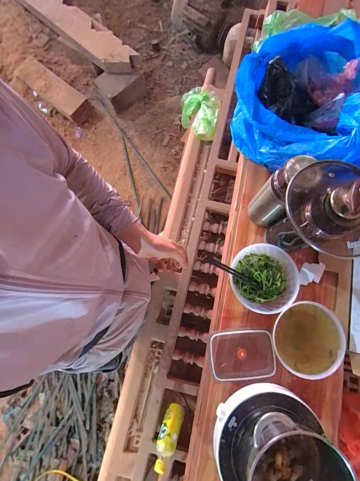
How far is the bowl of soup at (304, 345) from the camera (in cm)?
61.2
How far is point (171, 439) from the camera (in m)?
0.70
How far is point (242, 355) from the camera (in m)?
0.62
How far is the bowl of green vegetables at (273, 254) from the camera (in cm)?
63.9
